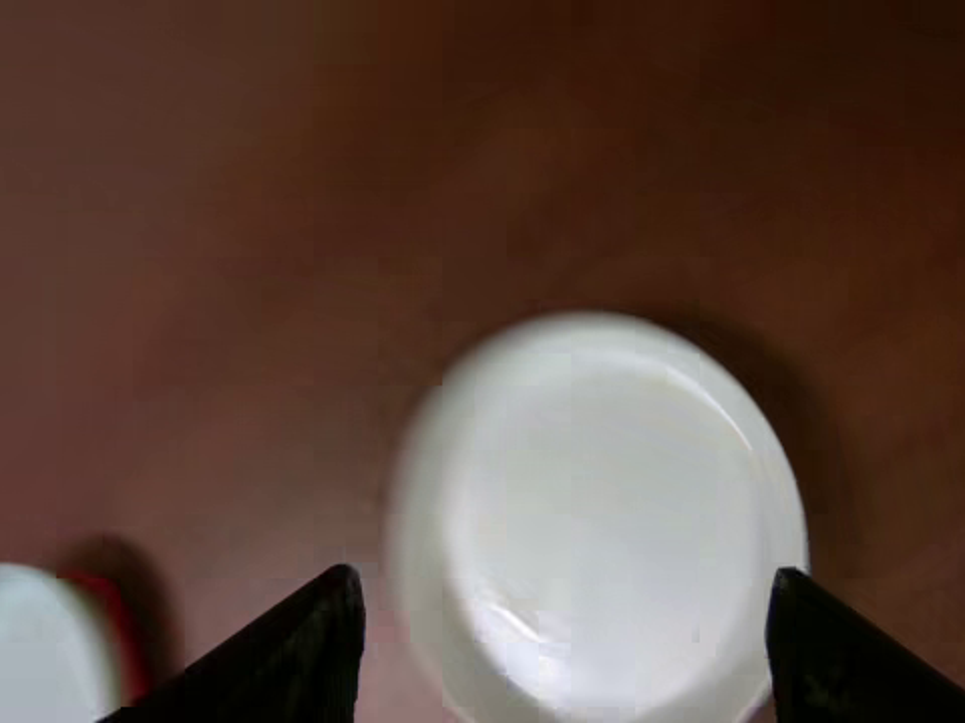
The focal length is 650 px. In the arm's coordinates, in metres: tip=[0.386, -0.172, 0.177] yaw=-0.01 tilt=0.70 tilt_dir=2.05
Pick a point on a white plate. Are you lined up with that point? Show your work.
White plate: at (596, 529)
Spot straight below the gripper: (734, 522)
Error right in the image ≈ -0.060 m
Error up in the image ≈ -0.005 m
Image right, in the arm's axes = (cos(yaw), sin(yaw)) = (cos(-0.01), sin(-0.01)) = (1.000, -0.010)
Image up, in the arm's axes = (-sin(yaw), cos(yaw)) = (0.010, 1.000)
Move = error right × image right + error up × image up = -0.060 × (1.000, -0.010) + (-0.005) × (0.010, 1.000) = (-0.060, -0.004) m
Target = tip + move = (0.386, -0.172) + (-0.060, -0.004) = (0.326, -0.176) m
Distance to move = √((-0.060)² + (-0.004)²) = 0.060 m
Lined up (within 0.02 m)? 0.060 ≥ 0.02, so no
